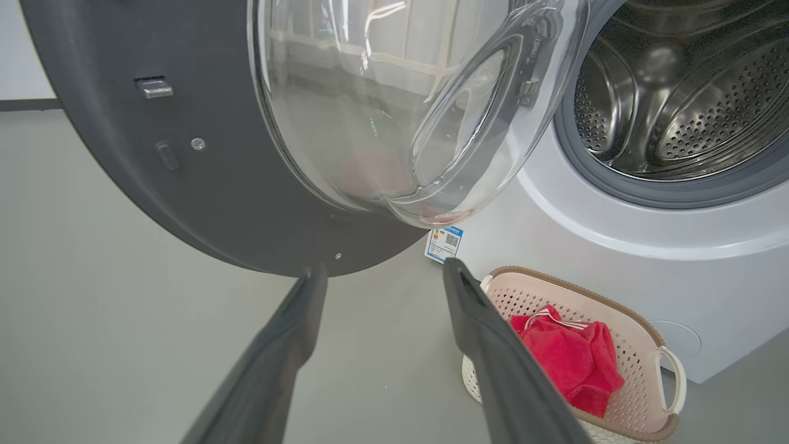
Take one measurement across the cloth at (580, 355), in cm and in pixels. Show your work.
Physical span ≈ 16.0 cm
Endpoints: (545, 307), (610, 395)
Span in the image = √((610 - 545)² + (395 - 307)²) = 109 px
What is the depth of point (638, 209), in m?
0.427
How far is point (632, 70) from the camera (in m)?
0.584
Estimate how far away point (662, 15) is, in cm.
49.6
